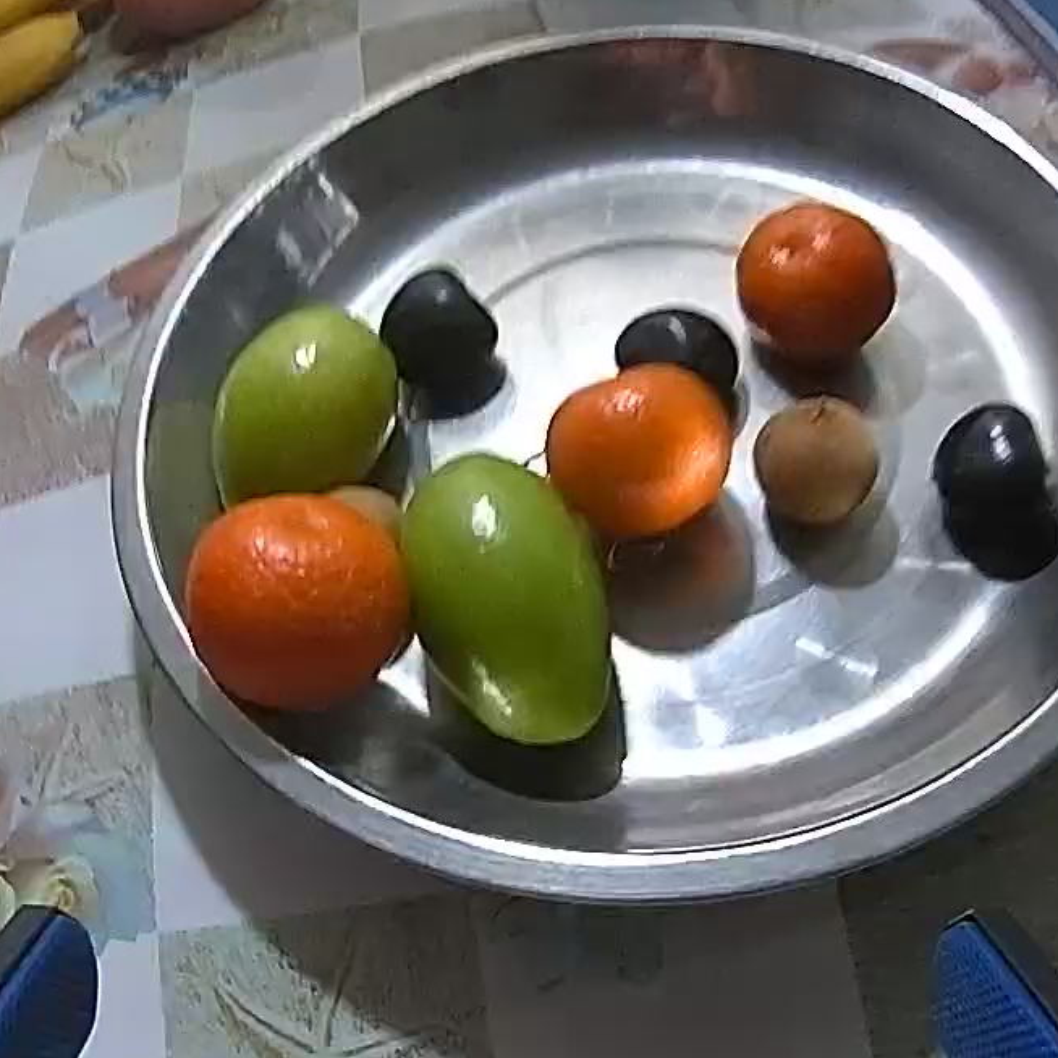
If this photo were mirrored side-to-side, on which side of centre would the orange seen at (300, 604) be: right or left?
right
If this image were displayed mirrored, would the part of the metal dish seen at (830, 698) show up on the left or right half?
left
